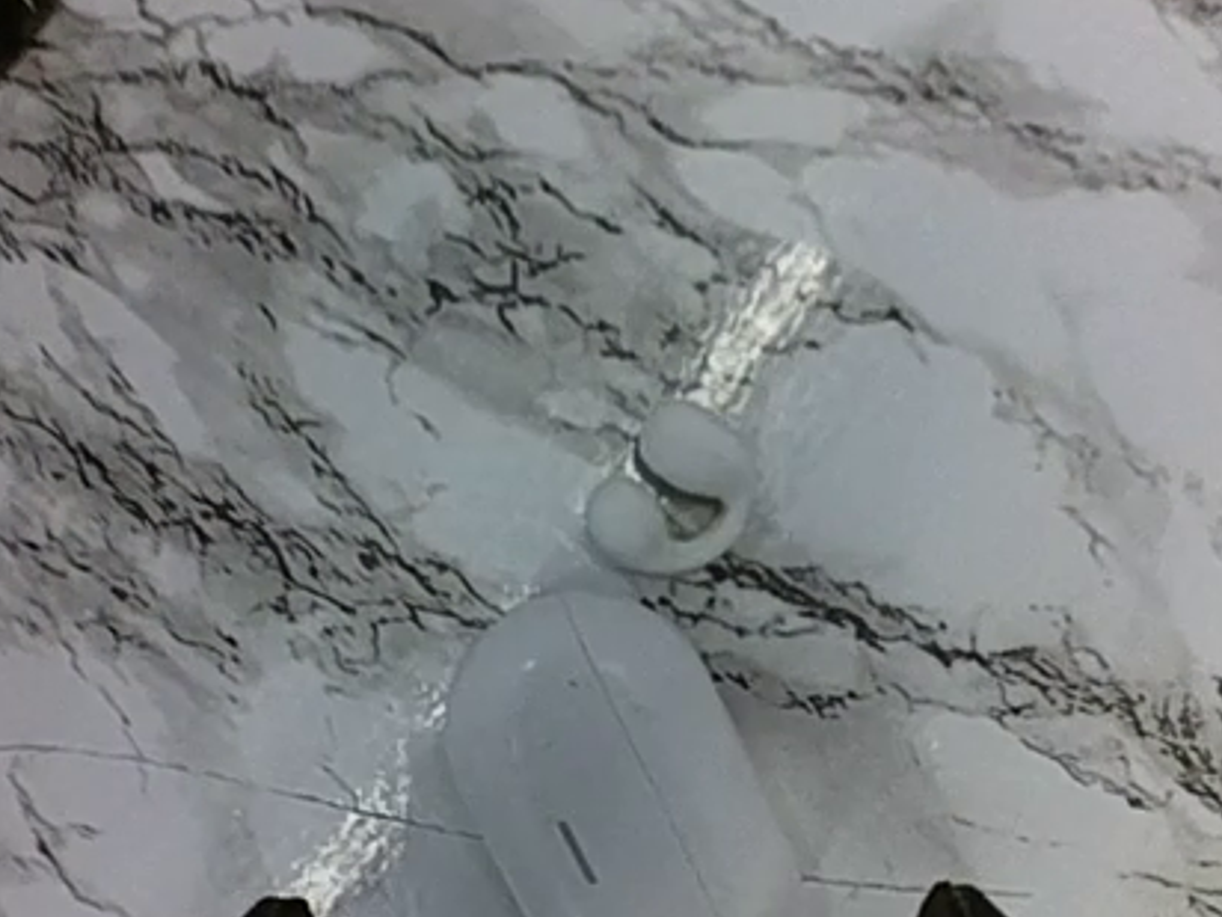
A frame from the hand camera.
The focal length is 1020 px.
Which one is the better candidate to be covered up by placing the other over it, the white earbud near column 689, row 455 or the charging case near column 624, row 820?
The white earbud
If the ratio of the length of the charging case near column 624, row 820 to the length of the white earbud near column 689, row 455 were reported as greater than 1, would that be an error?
No
